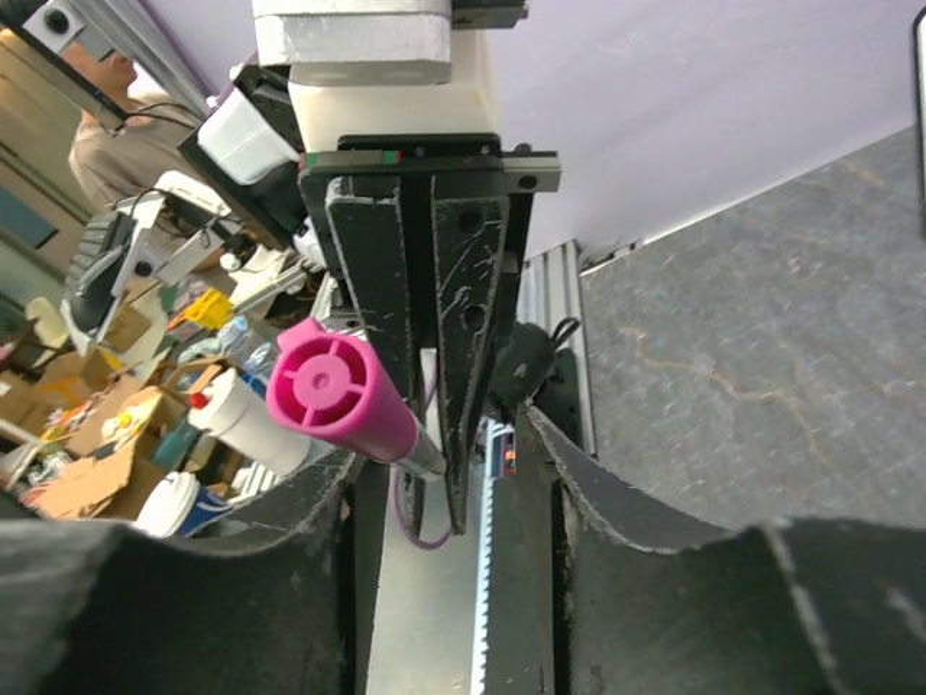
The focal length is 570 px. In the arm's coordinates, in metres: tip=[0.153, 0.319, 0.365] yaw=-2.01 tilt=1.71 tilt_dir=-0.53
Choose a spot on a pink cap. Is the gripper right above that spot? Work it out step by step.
Pink cap: at (333, 391)
Going straight down, the gripper lands: below the image
Offset right in the image ≈ 0.022 m
Offset up in the image ≈ -0.052 m, ignoring height (the point only appears above the landing spot because of the viewpoint)
Image right, in the arm's axes = (cos(yaw), sin(yaw)) = (cos(-2.01), sin(-2.01)) = (-0.425, -0.905)
Image up, in the arm's axes = (-sin(yaw), cos(yaw)) = (0.905, -0.425)
Move = offset right · image right + offset up · image up = 0.022 · (-0.425, -0.905) + (-0.052) · (0.905, -0.425) = (-0.056, 0.002) m
Target = tip + move = (0.153, 0.319) + (-0.056, 0.002) = (0.097, 0.321) m
Distance to move = √((-0.056)² + 0.002²) = 0.056 m
Lined up (within 0.02 m)? 0.056 ≥ 0.02, so no
